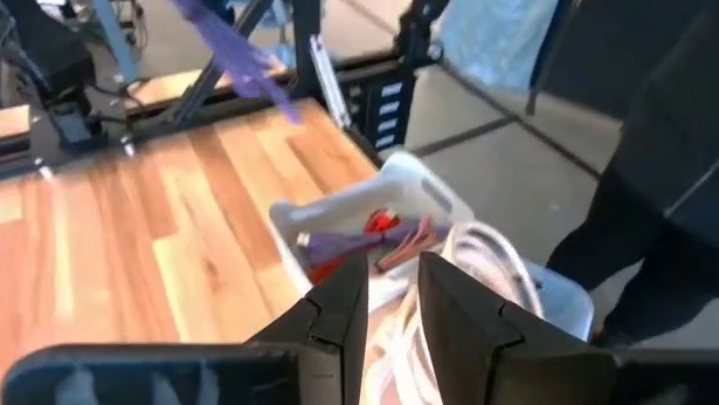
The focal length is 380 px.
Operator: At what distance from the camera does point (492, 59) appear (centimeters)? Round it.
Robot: Close to 255 centimeters.
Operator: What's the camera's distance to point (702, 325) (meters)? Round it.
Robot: 1.42 meters from the camera.
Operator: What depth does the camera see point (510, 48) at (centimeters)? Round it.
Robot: 241 centimeters, roughly.
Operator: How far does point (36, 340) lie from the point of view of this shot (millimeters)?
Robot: I'd estimate 378 millimeters.
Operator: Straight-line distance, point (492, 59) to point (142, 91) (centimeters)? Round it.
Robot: Looks like 239 centimeters.
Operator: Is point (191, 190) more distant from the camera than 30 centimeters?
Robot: yes
